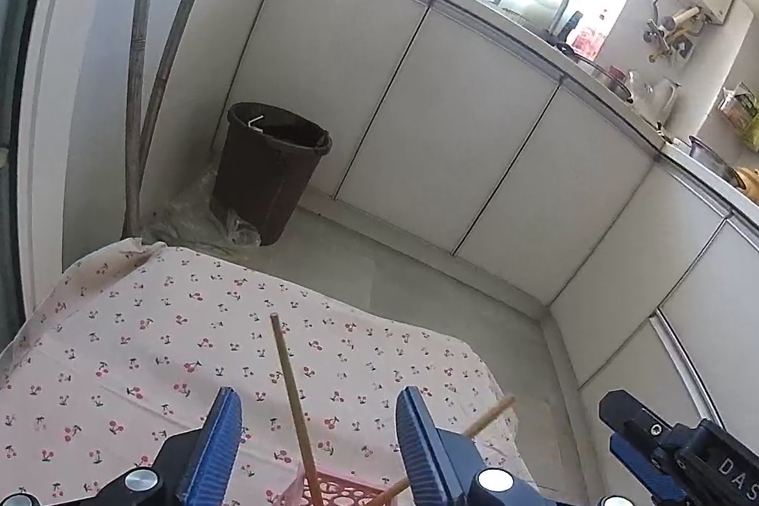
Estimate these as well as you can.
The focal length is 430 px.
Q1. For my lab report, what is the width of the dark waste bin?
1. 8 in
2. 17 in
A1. 1

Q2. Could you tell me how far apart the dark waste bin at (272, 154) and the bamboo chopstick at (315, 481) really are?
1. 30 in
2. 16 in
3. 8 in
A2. 1

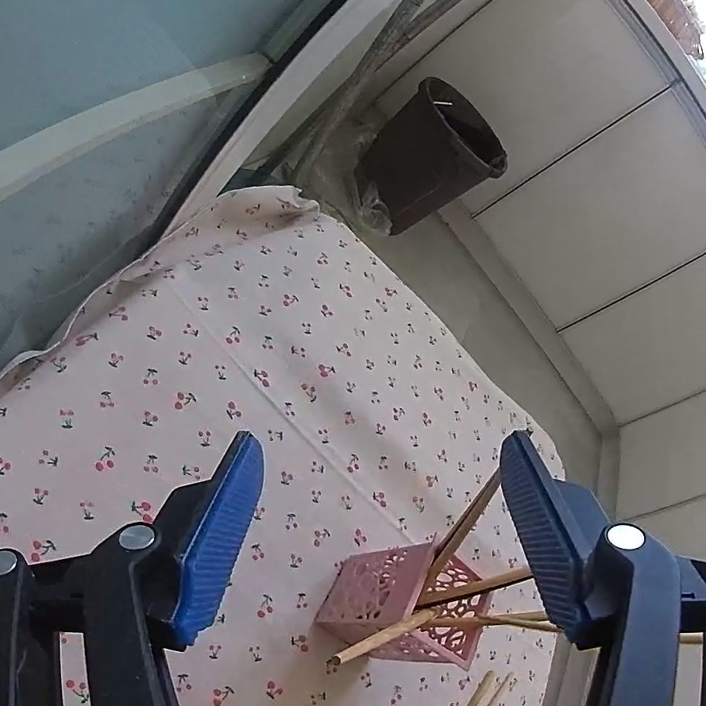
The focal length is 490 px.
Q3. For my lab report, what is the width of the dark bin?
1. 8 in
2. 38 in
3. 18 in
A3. 1

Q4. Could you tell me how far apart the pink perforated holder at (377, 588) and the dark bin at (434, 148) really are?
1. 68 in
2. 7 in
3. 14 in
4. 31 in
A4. 4

